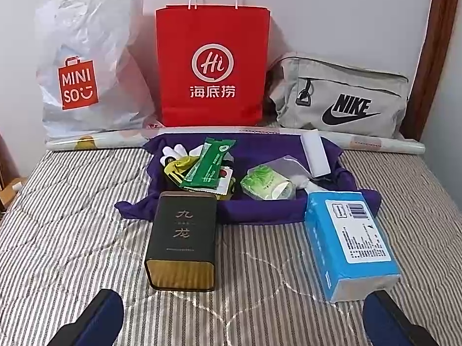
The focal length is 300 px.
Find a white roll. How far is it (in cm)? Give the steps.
Pixel: (315, 154)
Edge pixels: (309, 131), (321, 176)
Span in pixels = √((321 − 309)² + (176 − 131)²) = 47 px
Physical span ≈ 8.1 cm
Distance from the camera = focal length × physical span / span in pixels = 300 × 8.1 / 47 = 51.7 cm
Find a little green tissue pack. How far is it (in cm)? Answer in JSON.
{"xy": [267, 184], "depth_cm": 48.3}
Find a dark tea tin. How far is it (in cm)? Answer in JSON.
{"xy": [183, 243], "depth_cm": 34.1}
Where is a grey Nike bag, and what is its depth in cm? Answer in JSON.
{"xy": [342, 100], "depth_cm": 62.2}
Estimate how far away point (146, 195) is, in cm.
49.6
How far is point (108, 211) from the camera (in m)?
0.459
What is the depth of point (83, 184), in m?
0.503
